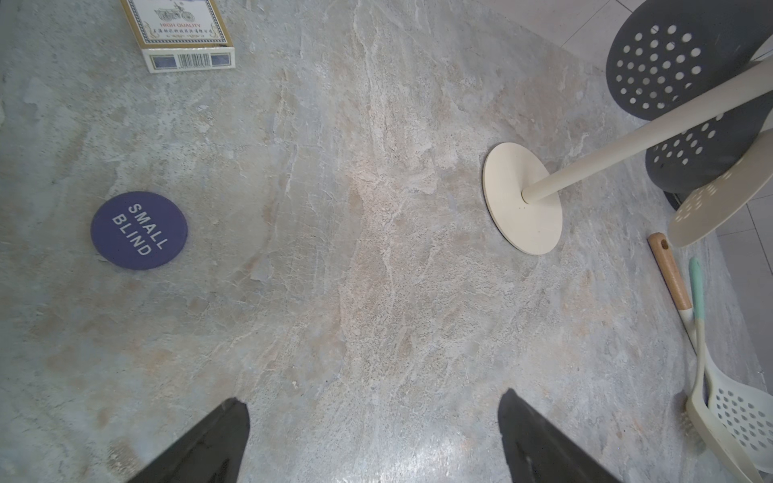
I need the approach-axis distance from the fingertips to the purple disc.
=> In the gripper's forward direction, the gap from the tips to the purple disc measures 96 mm.
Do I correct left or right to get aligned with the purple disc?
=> Relative to the end effector, the purple disc falls on the left.
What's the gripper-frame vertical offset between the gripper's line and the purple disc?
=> In the gripper's frame, the purple disc's up/down displacement from the approach line is 27 mm up.
